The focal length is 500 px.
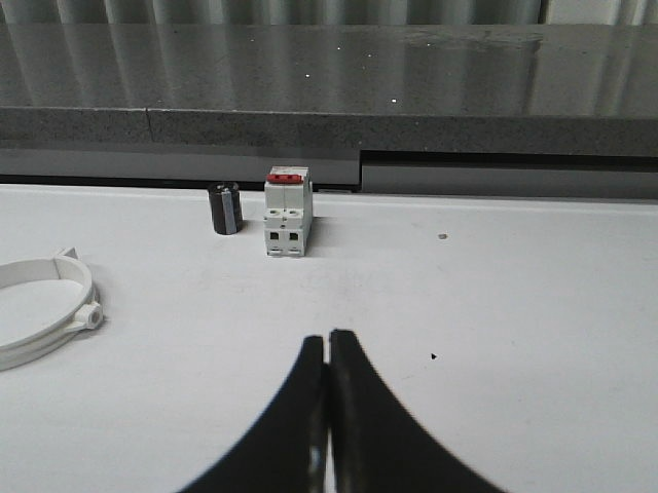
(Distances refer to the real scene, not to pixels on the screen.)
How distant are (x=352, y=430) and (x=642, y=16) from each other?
1.201 meters

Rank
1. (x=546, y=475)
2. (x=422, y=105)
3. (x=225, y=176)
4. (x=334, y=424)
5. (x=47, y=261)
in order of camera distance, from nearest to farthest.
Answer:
(x=334, y=424)
(x=546, y=475)
(x=47, y=261)
(x=422, y=105)
(x=225, y=176)

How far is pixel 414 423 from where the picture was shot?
0.248 ft

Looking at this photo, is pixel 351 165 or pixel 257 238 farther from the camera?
pixel 351 165

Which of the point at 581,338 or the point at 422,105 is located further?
the point at 422,105

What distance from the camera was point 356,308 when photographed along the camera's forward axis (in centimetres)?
40.1

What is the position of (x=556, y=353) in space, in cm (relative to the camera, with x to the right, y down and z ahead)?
(16.1, 8.3, 35.6)

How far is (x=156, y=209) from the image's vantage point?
55.6 centimetres

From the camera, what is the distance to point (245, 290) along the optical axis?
427 millimetres

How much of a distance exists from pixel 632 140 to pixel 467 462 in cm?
38.3

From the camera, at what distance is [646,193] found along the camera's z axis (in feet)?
1.815

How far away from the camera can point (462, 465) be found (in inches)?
2.57

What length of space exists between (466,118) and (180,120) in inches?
11.70

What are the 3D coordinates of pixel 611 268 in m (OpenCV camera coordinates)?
(0.249, 0.030, 0.445)

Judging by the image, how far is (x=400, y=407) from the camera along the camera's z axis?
8.0 cm

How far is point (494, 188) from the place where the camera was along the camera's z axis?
56.7 centimetres

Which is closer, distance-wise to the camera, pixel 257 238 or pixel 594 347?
pixel 594 347

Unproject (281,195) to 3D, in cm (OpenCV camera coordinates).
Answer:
(-4.0, -3.5, 45.5)

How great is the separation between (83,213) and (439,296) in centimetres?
38.8

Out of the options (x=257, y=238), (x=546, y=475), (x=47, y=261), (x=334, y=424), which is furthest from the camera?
(x=257, y=238)

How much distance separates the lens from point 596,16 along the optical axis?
1011 millimetres

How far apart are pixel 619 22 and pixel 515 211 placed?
72.6cm

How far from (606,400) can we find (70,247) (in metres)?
0.437
